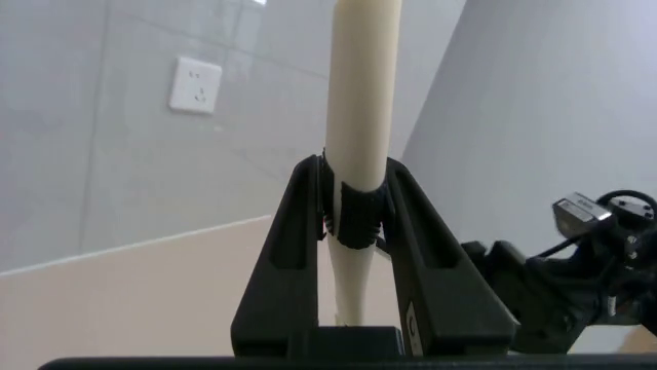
Of the spot at pixel x=36, y=196 and the spot at pixel x=452, y=85, the more distant from the viewpoint is the spot at pixel x=452, y=85.
The difference in camera distance, the spot at pixel x=626, y=142 minus the spot at pixel x=210, y=249, is 0.300 metres.
Out of the spot at pixel x=226, y=133 and the spot at pixel x=113, y=269, the one further from the camera is the spot at pixel x=226, y=133.
